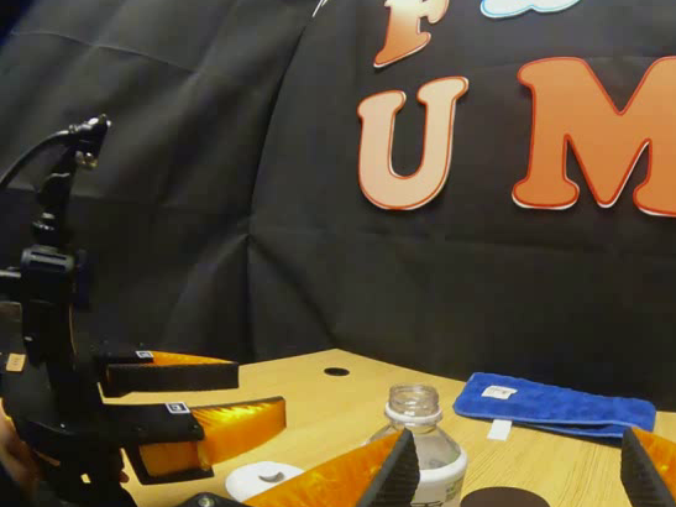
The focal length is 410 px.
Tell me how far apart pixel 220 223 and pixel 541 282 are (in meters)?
0.833

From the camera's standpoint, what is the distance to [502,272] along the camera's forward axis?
0.608 m

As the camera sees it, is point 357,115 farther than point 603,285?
Yes

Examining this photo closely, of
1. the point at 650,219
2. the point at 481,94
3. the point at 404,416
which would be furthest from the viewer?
the point at 481,94

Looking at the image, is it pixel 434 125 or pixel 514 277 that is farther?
pixel 434 125

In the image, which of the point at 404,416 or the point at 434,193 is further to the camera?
the point at 434,193

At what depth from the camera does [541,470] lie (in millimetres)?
351

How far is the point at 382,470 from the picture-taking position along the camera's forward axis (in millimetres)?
112

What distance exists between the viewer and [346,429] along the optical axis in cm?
50.3

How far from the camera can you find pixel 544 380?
1.839 ft

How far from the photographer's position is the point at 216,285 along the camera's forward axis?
1.028 meters

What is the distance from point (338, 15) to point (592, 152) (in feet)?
3.279

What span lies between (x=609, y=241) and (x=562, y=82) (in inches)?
12.47

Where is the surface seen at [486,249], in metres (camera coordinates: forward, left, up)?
(0.630, -0.248, 0.009)

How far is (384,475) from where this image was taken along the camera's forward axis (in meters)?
0.109

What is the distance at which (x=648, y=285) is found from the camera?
1.402 ft

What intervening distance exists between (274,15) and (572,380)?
1432 mm

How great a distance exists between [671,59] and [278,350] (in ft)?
3.796

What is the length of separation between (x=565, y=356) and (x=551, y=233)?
9.06 inches

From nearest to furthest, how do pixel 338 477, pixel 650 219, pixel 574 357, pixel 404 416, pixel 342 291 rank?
pixel 338 477, pixel 404 416, pixel 650 219, pixel 574 357, pixel 342 291

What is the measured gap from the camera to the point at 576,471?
333mm

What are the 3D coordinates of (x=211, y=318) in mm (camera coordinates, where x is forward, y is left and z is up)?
(1007, 348, -179)

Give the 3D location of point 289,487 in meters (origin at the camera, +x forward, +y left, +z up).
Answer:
(0.105, 0.024, -0.079)
